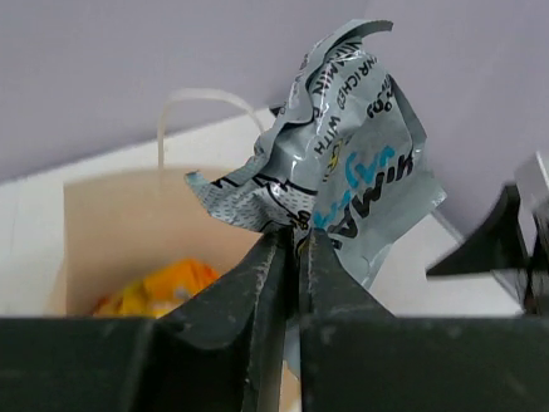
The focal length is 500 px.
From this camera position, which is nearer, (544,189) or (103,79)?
(544,189)

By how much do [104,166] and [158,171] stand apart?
0.353m

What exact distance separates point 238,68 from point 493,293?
52.2 cm

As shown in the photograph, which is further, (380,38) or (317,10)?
(380,38)

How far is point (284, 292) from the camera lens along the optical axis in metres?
0.123

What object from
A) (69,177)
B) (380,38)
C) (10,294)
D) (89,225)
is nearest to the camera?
(89,225)

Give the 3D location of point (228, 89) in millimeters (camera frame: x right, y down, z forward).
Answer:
(-74, -187, 793)

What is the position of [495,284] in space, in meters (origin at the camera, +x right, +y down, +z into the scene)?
(0.342, 0.122, 0.742)

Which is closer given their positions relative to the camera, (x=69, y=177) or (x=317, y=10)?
(x=69, y=177)

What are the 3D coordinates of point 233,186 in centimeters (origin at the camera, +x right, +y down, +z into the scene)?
(-1.0, -0.5, 12.1)

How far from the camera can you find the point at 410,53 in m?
0.794

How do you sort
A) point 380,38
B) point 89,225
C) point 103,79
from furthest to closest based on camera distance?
1. point 380,38
2. point 103,79
3. point 89,225

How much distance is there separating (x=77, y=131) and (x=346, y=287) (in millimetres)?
661

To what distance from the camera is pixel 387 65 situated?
840 mm

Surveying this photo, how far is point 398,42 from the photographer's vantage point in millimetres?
804

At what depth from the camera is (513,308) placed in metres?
0.722

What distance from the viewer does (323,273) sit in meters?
0.104

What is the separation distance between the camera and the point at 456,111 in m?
0.764

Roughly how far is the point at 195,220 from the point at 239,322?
0.366 metres

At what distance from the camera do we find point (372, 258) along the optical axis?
172 mm

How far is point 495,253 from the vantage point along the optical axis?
0.425 meters

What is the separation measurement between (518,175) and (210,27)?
466 mm

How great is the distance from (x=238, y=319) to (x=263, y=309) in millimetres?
15
